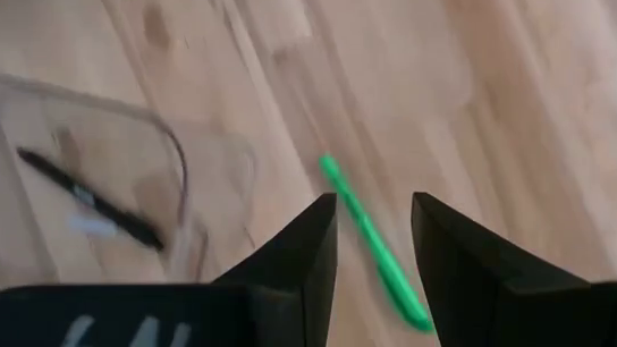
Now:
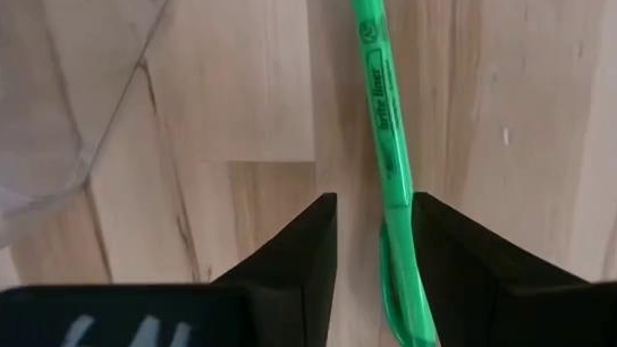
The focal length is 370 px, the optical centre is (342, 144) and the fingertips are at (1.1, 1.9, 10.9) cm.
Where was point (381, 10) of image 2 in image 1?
[338, 170]
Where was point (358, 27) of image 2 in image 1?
[331, 181]
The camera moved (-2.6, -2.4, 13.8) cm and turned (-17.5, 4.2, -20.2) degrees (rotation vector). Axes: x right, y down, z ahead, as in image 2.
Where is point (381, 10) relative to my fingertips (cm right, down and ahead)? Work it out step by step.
In image 1: (338, 170)
Lens distortion: small
With the camera's turn undone = (338, 170) rotated by (17.5, -4.2, 20.2) degrees = (322, 50)
Parallax in x = 322 - 381 = -59 px
Pixels from centre = 322 - 342 = -20 px
Depth = (focal length * move right - pixels from centre * move ahead) / parallax = (370 * (-2.6) - (-20) * 13.8) / (-59) = (-962 - (-276)) / (-59) = -686 / (-59) = 11.6 cm
Right of the camera = (x - centre x) * depth / focal length = (381 - 342) * 11.6 / 370 = 1.2 cm
Down from the camera = (y - centre y) * depth / focal length = (10 - 144) * 11.6 / 370 = -4.2 cm
From the fingertips = (right, down, depth) - fingertips = (1.2, -4.2, 11.6) - (1.1, 1.9, 10.9) = (0.1, -6.1, 0.7) cm
Between the fingers? no
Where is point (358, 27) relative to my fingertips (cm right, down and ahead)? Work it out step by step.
In image 1: (331, 181)
Lens distortion: small
With the camera's turn undone = (331, 181) rotated by (17.5, -4.2, 20.2) degrees = (311, 58)
Parallax in x = 311 - 358 = -47 px
Pixels from centre = 311 - 342 = -31 px
Depth = (focal length * move right - pixels from centre * move ahead) / parallax = (370 * (-2.6) - (-31) * 13.8) / (-47) = (-962 - (-427.8)) / (-47) = -534.2 / (-47) = 11.4 cm
Right of the camera = (x - centre x) * depth / focal length = (358 - 342) * 11.4 / 370 = 0.5 cm
Down from the camera = (y - centre y) * depth / focal length = (27 - 144) * 11.4 / 370 = -3.6 cm
From the fingertips = (right, down, depth) - fingertips = (0.5, -3.6, 11.4) - (1.1, 1.9, 10.9) = (-0.6, -5.5, 0.5) cm
Between the fingers? no
